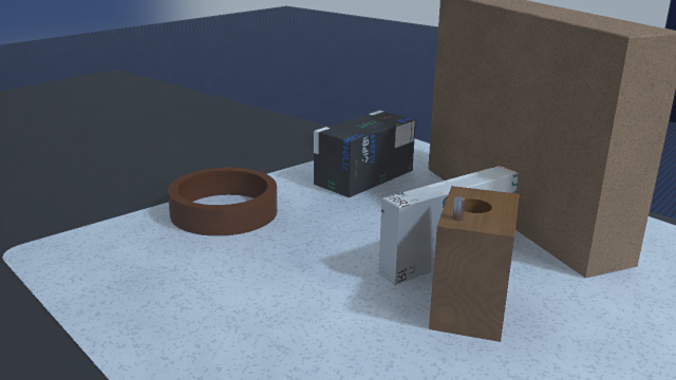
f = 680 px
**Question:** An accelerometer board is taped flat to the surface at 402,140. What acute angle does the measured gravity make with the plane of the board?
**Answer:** ~0°

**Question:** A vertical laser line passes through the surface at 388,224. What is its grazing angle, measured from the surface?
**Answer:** ~0°

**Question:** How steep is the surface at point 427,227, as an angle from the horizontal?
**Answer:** ~90°

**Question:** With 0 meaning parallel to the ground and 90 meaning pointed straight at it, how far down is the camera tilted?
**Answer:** ~23°

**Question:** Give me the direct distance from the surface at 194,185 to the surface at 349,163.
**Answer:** ~13.8 centimetres

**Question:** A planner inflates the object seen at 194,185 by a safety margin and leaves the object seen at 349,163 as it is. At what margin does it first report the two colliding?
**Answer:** ~5.4 centimetres

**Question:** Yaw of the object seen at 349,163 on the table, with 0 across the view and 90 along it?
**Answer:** ~47°

